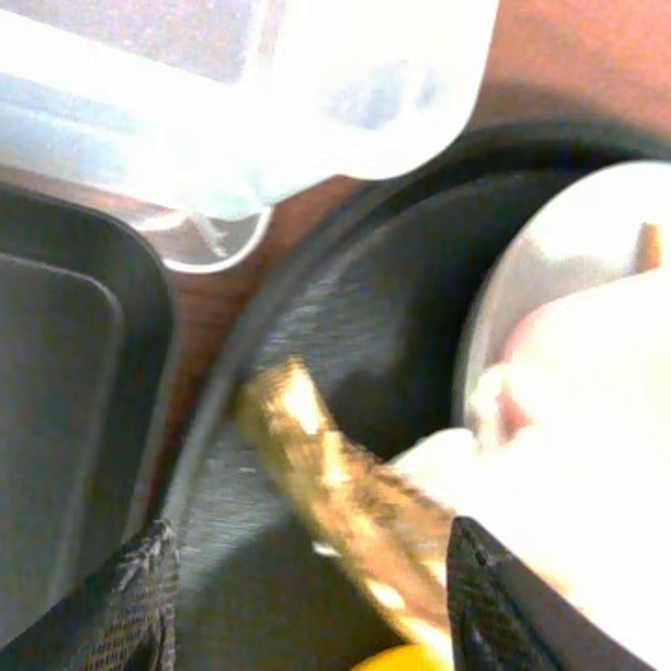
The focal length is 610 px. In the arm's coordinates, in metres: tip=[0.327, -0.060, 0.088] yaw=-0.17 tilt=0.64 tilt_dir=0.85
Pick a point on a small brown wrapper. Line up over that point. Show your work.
Small brown wrapper: pixel (325, 474)
Spot straight below the gripper: (201, 470)
Gap right in the image ≈ 0.025 m
Gap up in the image ≈ 0.002 m
Image right, in the arm's axes = (cos(yaw), sin(yaw)) = (cos(-0.17), sin(-0.17)) = (0.986, -0.169)
Image up, in the arm's axes = (-sin(yaw), cos(yaw)) = (0.169, 0.986)
Move = gap right × image right + gap up × image up = 0.025 × (0.986, -0.169) + 0.002 × (0.169, 0.986) = (0.025, -0.002) m
Target = tip + move = (0.327, -0.060) + (0.025, -0.002) = (0.352, -0.062) m
Length of the move = √(0.025² + (-0.002)²) = 0.025 m
Lined up already (within 0.02 m)? 0.025 ≥ 0.02, so no
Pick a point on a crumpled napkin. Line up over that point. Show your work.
Crumpled napkin: pixel (651, 448)
Spot straight below the gripper: (201, 470)
Gap right in the image ≈ 0.119 m
Gap up in the image ≈ 0.008 m
Image right, in the arm's axes = (cos(yaw), sin(yaw)) = (cos(-0.17), sin(-0.17)) = (0.986, -0.169)
Image up, in the arm's axes = (-sin(yaw), cos(yaw)) = (0.169, 0.986)
Move = gap right × image right + gap up × image up = 0.119 × (0.986, -0.169) + 0.008 × (0.169, 0.986) = (0.119, -0.012) m
Target = tip + move = (0.327, -0.060) + (0.119, -0.012) = (0.446, -0.072) m
Length of the move = √(0.119² + (-0.012)²) = 0.120 m
Lined up already (within 0.02 m)? 0.120 ≥ 0.02, so no
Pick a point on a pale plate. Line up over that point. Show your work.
Pale plate: pixel (560, 243)
Spot straight below the gripper: (201, 470)
Gap right in the image ≈ 0.138 m
Gap up in the image ≈ 0.082 m
Image right, in the arm's axes = (cos(yaw), sin(yaw)) = (cos(-0.17), sin(-0.17)) = (0.986, -0.169)
Image up, in the arm's axes = (-sin(yaw), cos(yaw)) = (0.169, 0.986)
Move = gap right × image right + gap up × image up = 0.138 × (0.986, -0.169) + 0.082 × (0.169, 0.986) = (0.150, 0.058) m
Target = tip + move = (0.327, -0.060) + (0.150, 0.058) = (0.477, -0.002) m
Length of the move = √(0.150² + 0.058²) = 0.161 m
Lined up already (within 0.02 m)? 0.161 ≥ 0.02, so no
